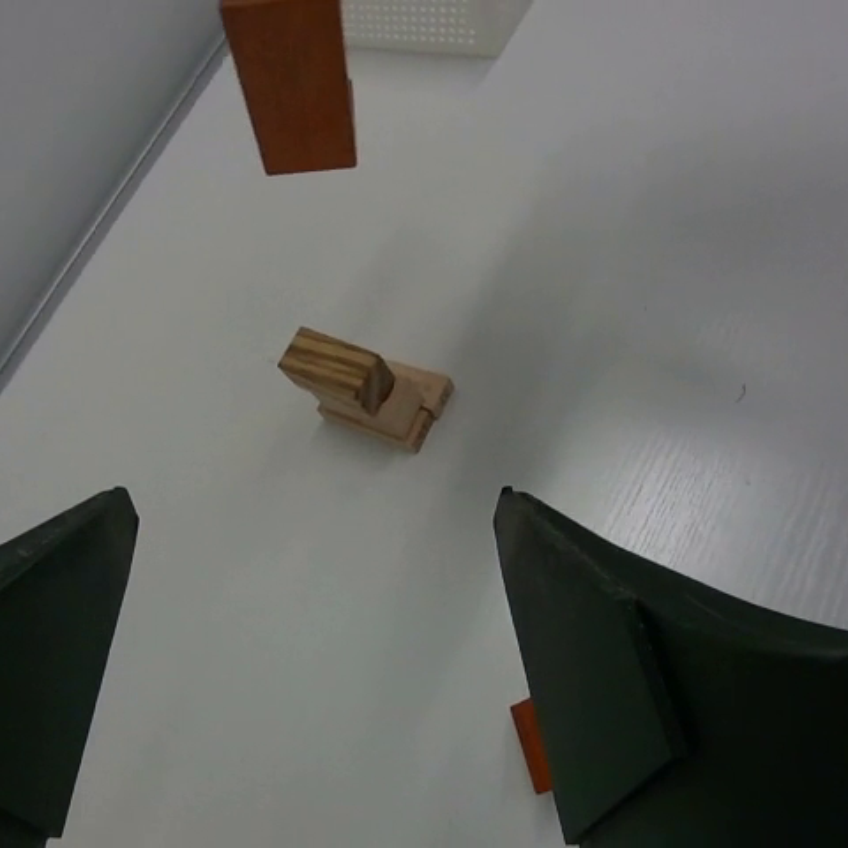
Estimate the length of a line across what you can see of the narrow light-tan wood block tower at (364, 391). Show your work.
Physical span ≈ 10.4 cm
Opposite edges: (279, 362), (436, 416)
Apparent span = sqrt((436 - 279)^2 + (416 - 362)^2) = 166 px
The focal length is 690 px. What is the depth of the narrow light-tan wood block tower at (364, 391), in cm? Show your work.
Depth = focal length * physical span / apparent span = 690 * 10.4 / 166 = 43.2 cm
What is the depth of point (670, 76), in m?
0.482
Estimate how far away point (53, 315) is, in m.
0.642
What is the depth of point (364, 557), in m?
0.422
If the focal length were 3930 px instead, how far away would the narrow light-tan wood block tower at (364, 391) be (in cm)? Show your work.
Depth = focal length * physical span / apparent span = 3930 * 10.4 / 166 = 246.2 cm
